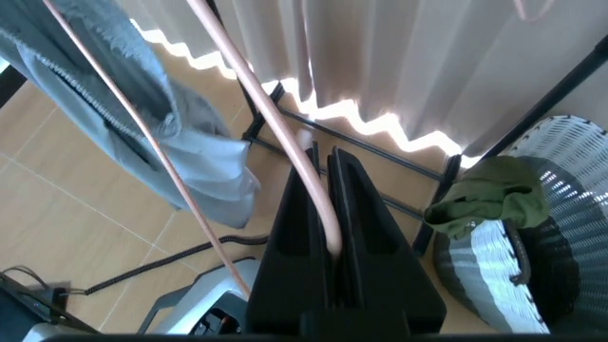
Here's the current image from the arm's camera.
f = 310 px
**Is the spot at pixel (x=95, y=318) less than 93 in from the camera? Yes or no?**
Yes.

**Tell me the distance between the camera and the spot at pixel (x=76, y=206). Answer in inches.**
Its depth is about 46 in.

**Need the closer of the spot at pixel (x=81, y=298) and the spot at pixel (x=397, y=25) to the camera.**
the spot at pixel (x=397, y=25)

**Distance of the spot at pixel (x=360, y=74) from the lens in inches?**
Estimated at 39 in.

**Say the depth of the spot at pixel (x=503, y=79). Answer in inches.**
Approximately 31 in.

